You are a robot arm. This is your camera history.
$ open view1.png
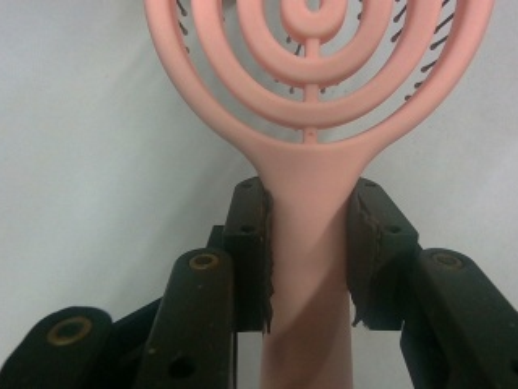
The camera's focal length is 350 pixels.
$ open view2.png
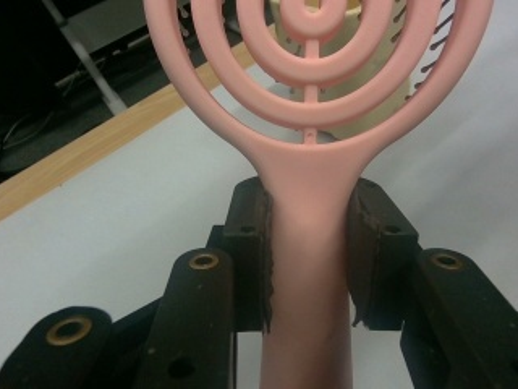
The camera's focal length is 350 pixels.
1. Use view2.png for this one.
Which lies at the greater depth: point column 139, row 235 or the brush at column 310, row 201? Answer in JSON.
{"estimate": "point column 139, row 235"}
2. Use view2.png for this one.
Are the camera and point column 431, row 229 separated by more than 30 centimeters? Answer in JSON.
{"estimate": false}
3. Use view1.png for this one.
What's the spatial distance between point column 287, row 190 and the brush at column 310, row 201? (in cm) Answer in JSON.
{"estimate_cm": 0.6}
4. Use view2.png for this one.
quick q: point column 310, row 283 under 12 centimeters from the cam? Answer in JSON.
{"estimate": true}
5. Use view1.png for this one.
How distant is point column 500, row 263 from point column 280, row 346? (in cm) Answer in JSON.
{"estimate_cm": 11.1}
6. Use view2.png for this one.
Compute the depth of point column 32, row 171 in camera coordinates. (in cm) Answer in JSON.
{"estimate_cm": 41.0}
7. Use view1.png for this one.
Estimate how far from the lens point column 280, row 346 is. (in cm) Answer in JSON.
{"estimate_cm": 8.9}
